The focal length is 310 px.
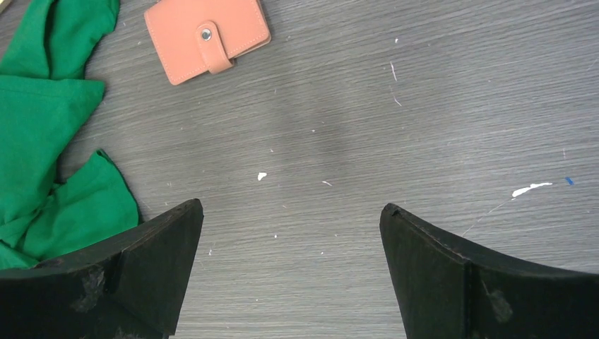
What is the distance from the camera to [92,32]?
0.994 ft

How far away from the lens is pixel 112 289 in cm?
7.8

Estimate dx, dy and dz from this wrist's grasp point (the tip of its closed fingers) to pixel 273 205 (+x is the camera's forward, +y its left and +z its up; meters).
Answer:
(0.156, 0.020, -0.014)

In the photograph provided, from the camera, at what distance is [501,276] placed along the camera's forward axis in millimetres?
63

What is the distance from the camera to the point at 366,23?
0.844 feet

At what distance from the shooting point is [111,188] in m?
0.339

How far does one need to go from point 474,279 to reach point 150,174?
0.329 metres

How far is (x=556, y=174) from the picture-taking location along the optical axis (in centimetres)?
24.4

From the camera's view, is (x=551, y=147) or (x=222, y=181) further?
(x=222, y=181)

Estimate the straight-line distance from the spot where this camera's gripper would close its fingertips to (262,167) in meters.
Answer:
0.156

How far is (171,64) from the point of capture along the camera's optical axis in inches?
11.03

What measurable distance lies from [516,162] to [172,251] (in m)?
0.268

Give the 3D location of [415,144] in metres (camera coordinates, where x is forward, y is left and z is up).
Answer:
(0.265, -0.104, 0.025)

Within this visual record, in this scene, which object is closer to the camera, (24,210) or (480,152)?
(480,152)

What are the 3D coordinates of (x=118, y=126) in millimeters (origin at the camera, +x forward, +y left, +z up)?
(330, 193, 51)

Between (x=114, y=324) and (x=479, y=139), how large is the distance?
27.3 centimetres

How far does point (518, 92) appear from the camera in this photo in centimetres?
24.0

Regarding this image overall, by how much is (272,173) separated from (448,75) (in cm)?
17.7

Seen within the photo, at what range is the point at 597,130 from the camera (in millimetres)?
233

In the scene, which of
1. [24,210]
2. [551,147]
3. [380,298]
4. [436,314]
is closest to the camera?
[436,314]

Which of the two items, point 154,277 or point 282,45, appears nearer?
point 154,277

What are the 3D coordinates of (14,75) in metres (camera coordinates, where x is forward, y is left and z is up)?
(0.311, 0.290, 0.101)

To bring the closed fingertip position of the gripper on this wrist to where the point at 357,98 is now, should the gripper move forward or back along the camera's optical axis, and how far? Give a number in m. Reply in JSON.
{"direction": "forward", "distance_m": 0.120}

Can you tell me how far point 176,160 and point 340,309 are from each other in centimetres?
22.9

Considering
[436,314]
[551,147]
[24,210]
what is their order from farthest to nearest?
[24,210]
[551,147]
[436,314]

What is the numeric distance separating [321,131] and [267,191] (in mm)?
80

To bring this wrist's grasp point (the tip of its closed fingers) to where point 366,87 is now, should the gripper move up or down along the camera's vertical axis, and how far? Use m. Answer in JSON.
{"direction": "up", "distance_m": 0.093}
